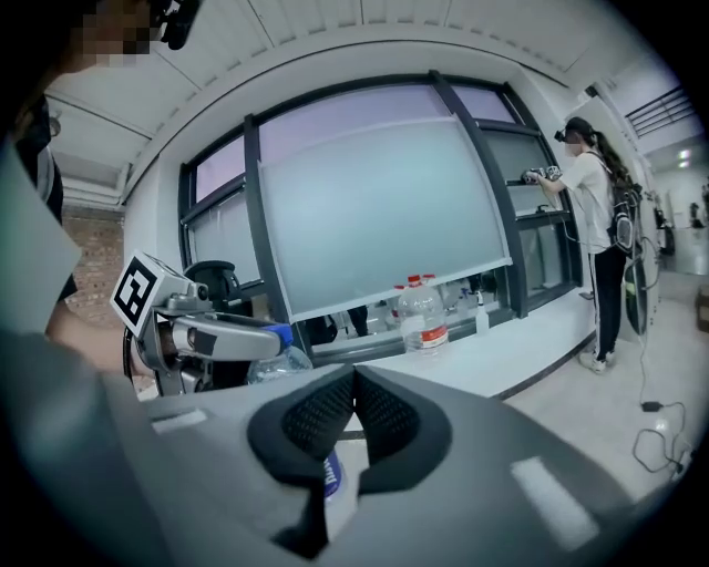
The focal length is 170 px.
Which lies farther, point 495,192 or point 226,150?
point 226,150

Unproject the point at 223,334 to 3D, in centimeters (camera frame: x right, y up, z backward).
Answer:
(-11.2, -4.5, -11.7)

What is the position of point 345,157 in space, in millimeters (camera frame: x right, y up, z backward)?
(-72, 858, -1007)

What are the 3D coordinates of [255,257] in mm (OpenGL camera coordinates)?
(-728, 175, -1109)

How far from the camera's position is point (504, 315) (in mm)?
957

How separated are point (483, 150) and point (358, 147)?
2.985 feet

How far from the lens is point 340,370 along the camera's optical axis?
10.1cm

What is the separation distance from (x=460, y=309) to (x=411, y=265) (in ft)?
1.799

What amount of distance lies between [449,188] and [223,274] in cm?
135.5

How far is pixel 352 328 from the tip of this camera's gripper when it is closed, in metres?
1.131

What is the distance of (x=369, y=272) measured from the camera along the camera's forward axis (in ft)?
3.533

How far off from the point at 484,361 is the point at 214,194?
7.063 feet

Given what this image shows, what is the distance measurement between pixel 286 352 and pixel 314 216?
3.490 feet

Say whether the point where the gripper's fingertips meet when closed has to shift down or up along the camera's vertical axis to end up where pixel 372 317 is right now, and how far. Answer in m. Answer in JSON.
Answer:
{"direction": "down", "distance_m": 0.203}

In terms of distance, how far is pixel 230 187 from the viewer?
99.8cm

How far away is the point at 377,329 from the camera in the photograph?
3.882 ft

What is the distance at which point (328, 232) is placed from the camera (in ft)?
3.500

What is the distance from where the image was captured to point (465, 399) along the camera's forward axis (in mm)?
57

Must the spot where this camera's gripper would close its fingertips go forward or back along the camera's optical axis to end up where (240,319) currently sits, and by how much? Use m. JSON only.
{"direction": "forward", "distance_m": 0.077}

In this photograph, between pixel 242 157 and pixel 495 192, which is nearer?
pixel 495 192

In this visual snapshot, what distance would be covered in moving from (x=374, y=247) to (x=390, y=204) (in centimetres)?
30.2

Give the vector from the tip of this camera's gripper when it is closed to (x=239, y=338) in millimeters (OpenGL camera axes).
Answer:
(-91, 5, -16)

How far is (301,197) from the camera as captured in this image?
1058mm

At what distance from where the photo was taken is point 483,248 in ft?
3.259
